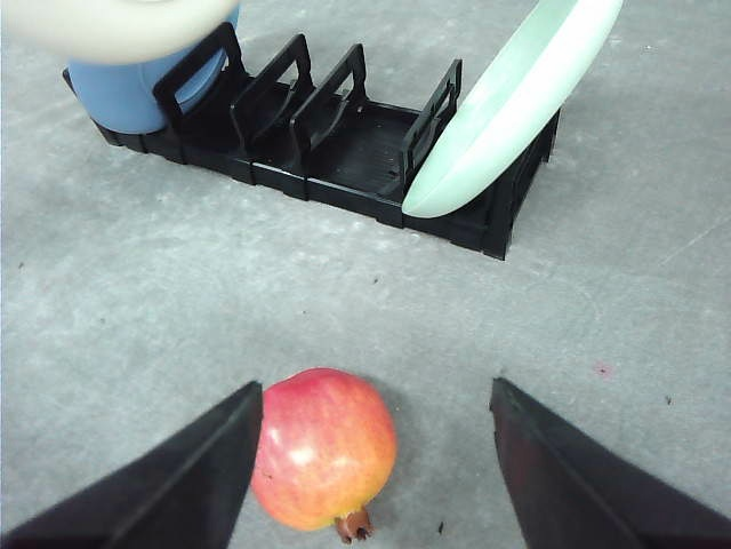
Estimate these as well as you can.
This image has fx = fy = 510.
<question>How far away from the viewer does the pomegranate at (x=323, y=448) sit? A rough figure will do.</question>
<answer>24 centimetres.</answer>
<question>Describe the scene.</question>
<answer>A red and yellow pomegranate lies on a grey surface near the gripper. Behind it is a black rack with a mint-green plate leaning at its right end and a blue item at its left. A blurry cream-coloured object covers part of the top left corner.</answer>
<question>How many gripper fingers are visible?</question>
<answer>Two gripper fingers are visible.</answer>
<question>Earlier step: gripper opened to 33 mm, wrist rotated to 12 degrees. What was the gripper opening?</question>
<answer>The gripper was opened to 33 mm.</answer>
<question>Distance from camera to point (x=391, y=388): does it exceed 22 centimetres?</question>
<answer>Yes.</answer>
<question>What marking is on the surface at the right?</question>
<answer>There is a small pinkish-red spot on the grey surface.</answer>
